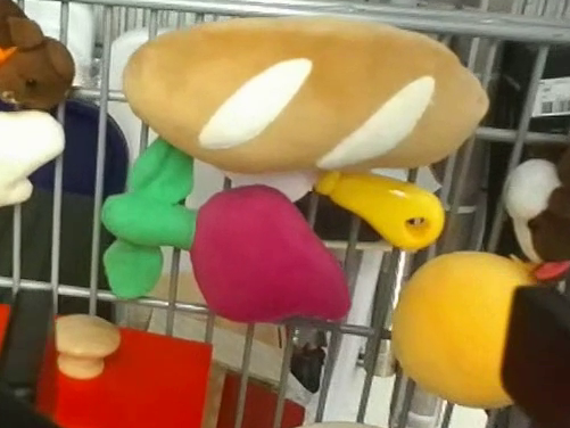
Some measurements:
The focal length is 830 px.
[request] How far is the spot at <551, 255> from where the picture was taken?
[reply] It's about 35.6cm away.
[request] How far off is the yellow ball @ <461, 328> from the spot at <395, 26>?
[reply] About 12.5cm apart.
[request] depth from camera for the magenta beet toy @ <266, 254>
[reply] That's 35.4cm.
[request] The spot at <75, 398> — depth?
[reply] The camera is 34.4cm from the spot at <75, 398>.
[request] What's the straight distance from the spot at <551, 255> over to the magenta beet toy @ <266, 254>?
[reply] Roughly 11.2cm.
